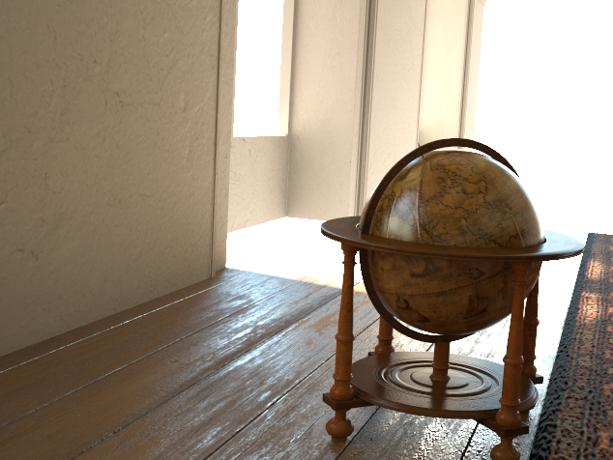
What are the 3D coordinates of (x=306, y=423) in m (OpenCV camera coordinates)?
(0.00, 0.96, 4.26)

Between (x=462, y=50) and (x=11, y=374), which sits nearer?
(x=11, y=374)

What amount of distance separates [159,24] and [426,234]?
11.4 ft

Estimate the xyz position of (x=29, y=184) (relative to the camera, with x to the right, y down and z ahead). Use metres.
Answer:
(-1.64, -0.27, 5.21)

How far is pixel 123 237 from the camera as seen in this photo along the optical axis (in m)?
6.24

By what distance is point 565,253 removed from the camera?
12.2 feet

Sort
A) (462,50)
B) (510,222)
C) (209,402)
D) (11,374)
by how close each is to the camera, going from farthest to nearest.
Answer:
(462,50) → (11,374) → (209,402) → (510,222)

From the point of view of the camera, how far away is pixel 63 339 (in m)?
5.52

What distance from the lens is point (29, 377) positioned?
4.78m

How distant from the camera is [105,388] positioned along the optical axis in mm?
4638

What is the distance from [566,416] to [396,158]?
944 cm

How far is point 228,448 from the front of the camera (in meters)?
3.91

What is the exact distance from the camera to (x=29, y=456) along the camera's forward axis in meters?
3.75

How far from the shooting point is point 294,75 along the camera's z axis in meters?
11.7

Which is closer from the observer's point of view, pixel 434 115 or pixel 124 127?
pixel 124 127

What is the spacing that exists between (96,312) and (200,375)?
4.60ft

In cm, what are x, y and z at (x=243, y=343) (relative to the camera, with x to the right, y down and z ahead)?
(-41, 74, 561)

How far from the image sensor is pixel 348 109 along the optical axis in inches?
454

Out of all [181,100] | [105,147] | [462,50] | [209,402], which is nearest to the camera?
[209,402]

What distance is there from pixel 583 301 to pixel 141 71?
13.4ft

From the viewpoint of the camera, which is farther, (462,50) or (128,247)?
(462,50)

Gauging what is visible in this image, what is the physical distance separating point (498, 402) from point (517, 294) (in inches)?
23.0

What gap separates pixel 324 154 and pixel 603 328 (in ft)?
19.7
